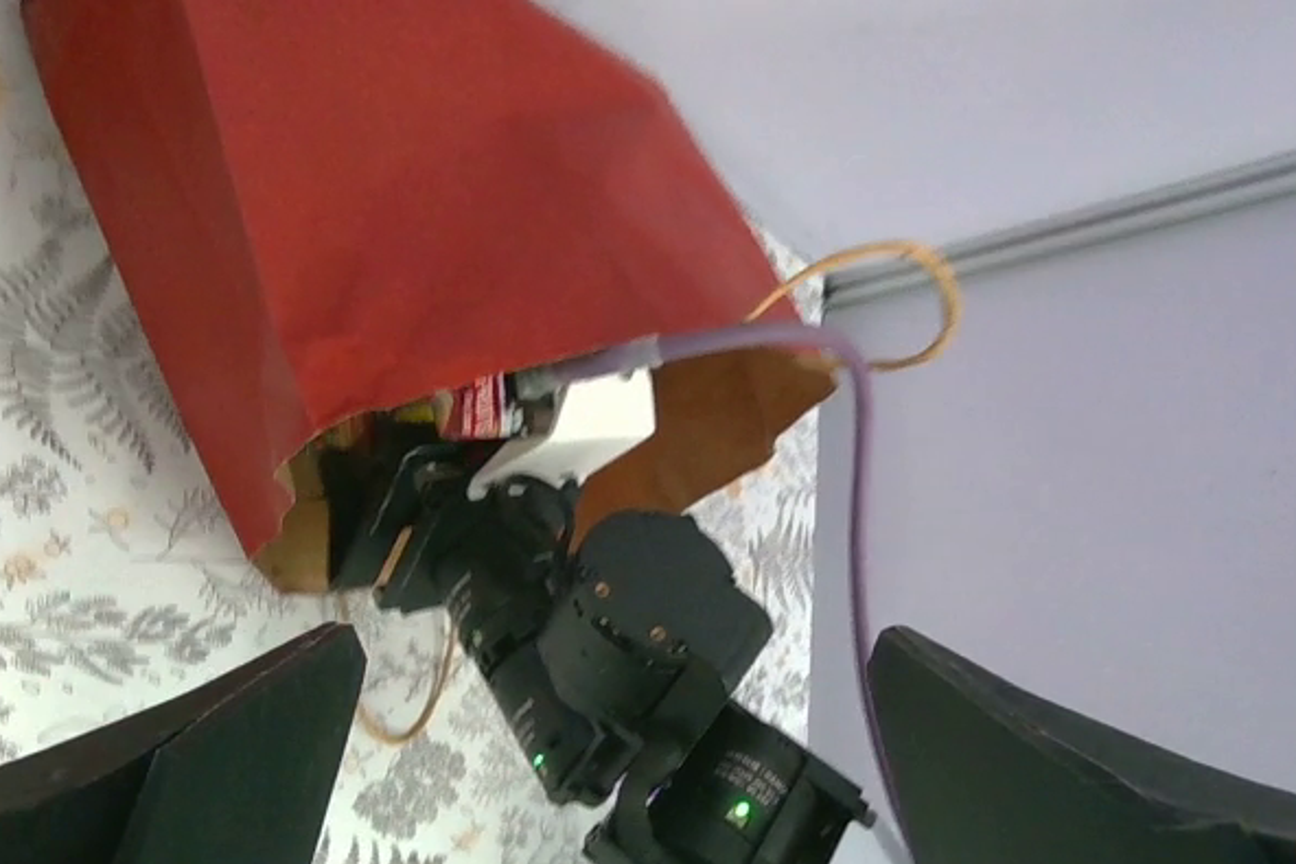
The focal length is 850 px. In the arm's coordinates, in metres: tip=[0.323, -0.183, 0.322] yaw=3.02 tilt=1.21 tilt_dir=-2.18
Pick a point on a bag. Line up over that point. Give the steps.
Bag: at (368, 206)
Going straight down, the gripper lands at: (28, 628)
Gap right in the image ≈ 0.036 m
Gap up in the image ≈ 0.138 m
Image right, in the arm's axes = (cos(yaw), sin(yaw)) = (cos(3.02), sin(3.02)) = (-0.993, 0.121)
Image up, in the arm's axes = (-sin(yaw), cos(yaw)) = (-0.121, -0.993)
Move = gap right * image right + gap up * image up = 0.036 * (-0.993, 0.121) + 0.138 * (-0.121, -0.993) = (-0.052, -0.133) m
Goal = tip + move = (0.323, -0.183) + (-0.052, -0.133) = (0.271, -0.316) m
Length of the move = sqrt((-0.052)^2 + (-0.133)^2) = 0.143 m
Lined up already (within 0.02 m)? 0.143 >= 0.02, so no
